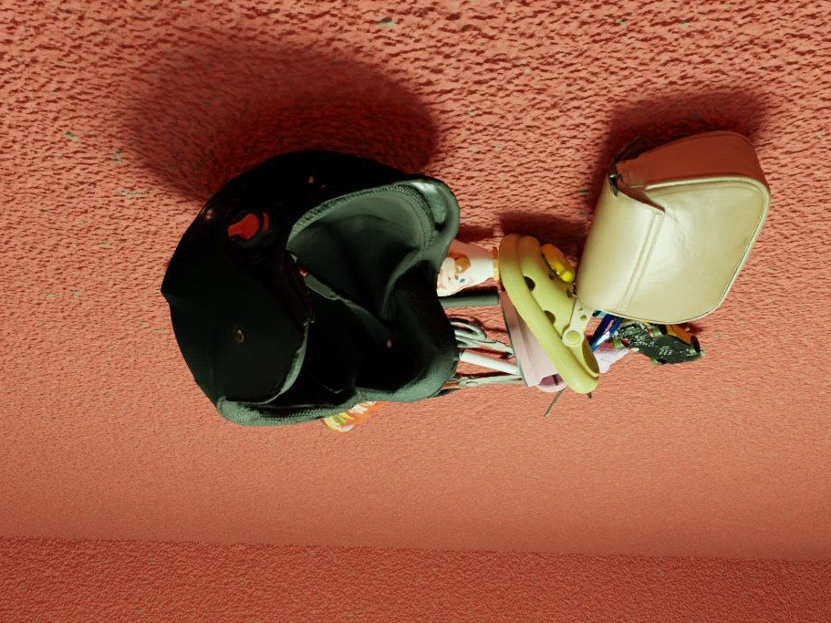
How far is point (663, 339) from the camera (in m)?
1.070
